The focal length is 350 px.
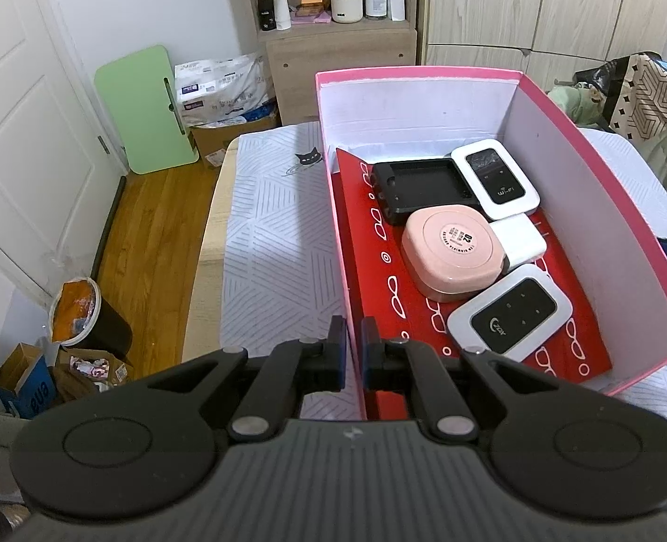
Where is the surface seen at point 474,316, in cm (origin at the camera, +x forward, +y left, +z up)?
(23.4, -9.9, -3.4)

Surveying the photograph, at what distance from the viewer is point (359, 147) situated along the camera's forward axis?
32.6cm

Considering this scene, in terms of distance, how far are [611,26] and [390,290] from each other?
4.374ft

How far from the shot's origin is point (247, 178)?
1.152 feet

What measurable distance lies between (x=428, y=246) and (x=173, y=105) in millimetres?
1373

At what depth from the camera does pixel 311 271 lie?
0.284 metres

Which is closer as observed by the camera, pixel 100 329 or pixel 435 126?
pixel 435 126

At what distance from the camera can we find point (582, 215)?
223 millimetres

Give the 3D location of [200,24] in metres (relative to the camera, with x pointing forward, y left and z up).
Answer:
(0.998, 0.511, 0.899)

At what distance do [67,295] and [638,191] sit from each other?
1291 mm

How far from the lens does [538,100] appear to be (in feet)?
0.822

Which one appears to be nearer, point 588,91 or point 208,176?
point 588,91

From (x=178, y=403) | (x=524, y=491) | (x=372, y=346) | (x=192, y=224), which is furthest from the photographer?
(x=192, y=224)

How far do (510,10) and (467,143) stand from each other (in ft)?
2.758

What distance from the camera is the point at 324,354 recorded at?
103 mm

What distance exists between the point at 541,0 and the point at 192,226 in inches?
57.70

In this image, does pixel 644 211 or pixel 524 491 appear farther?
pixel 644 211

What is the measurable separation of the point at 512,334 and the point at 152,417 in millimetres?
229

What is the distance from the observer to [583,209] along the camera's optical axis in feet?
0.724

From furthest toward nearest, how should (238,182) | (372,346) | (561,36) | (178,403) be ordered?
(561,36) > (238,182) > (372,346) > (178,403)

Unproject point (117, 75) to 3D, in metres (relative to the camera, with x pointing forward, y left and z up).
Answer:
(1.070, 0.902, 0.774)

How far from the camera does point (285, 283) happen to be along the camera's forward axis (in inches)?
11.02

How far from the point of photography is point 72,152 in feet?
3.508
